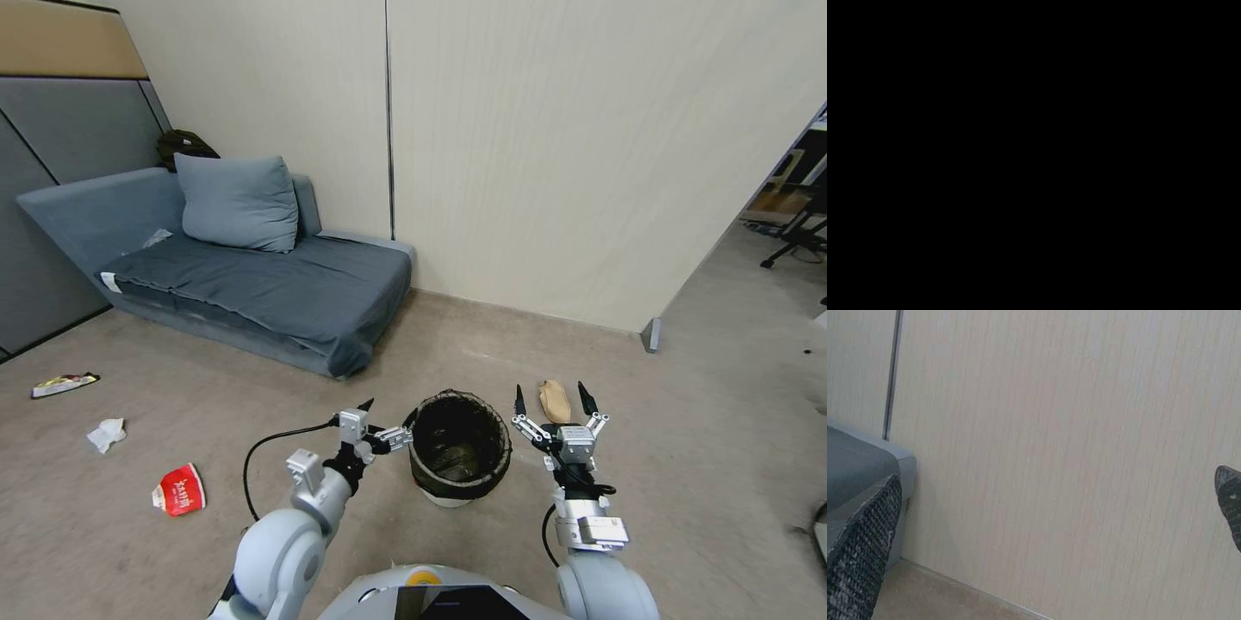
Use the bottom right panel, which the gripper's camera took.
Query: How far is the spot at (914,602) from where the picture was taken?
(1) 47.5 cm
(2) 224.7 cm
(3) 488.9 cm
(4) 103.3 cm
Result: 4
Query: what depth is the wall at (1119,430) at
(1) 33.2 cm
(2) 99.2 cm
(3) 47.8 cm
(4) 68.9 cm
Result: 2
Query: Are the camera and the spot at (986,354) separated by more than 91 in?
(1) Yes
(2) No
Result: 2
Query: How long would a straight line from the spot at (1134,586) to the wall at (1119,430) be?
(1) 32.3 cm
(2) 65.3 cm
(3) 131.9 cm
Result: 1
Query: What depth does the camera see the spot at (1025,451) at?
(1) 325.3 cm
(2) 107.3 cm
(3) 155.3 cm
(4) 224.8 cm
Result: 2
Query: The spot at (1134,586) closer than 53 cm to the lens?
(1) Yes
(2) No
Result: 2
